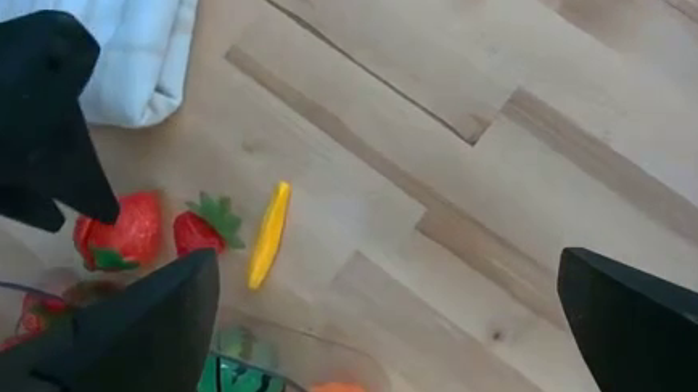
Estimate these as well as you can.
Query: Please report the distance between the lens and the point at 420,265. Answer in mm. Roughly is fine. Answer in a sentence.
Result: It's roughly 304 mm from the lens.
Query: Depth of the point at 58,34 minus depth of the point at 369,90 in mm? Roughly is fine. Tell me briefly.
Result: About -106 mm.
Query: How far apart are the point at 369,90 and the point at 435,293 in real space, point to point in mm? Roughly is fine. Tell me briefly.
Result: Approximately 124 mm.
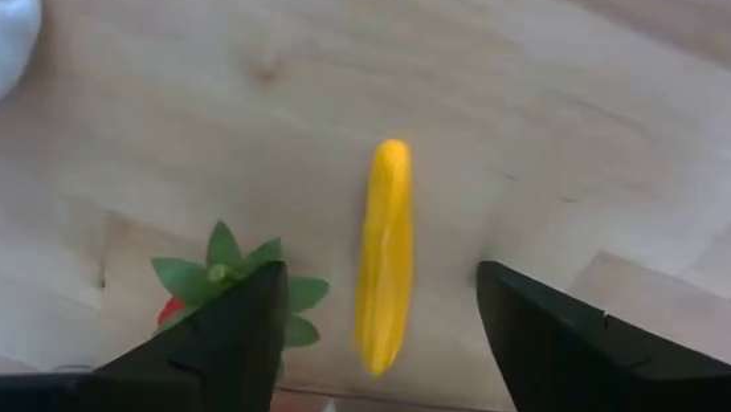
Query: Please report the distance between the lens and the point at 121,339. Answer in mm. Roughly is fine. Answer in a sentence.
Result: It's roughly 146 mm from the lens.
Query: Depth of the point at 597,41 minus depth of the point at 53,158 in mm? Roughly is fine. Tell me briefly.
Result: About -32 mm.
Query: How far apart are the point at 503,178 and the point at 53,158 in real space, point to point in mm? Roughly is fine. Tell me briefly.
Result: Approximately 119 mm.
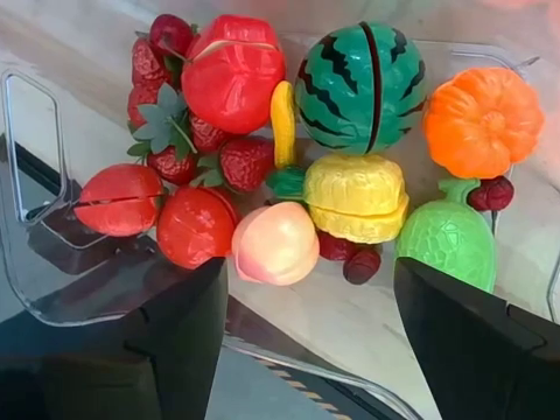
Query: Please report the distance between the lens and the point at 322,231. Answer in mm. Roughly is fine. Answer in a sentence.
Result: It's roughly 216 mm from the lens.
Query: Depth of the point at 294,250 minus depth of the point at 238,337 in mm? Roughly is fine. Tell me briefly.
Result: About -89 mm.
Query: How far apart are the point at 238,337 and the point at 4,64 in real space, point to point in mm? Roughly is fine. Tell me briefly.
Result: Approximately 282 mm.
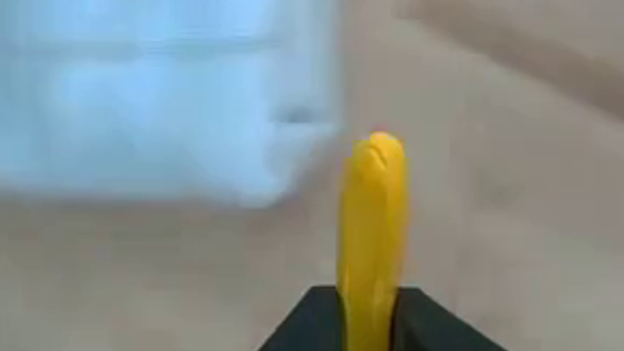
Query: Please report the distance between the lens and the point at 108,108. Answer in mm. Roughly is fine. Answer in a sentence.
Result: It's roughly 194 mm from the lens.
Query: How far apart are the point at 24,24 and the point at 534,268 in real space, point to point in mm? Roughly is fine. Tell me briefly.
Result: Approximately 161 mm.
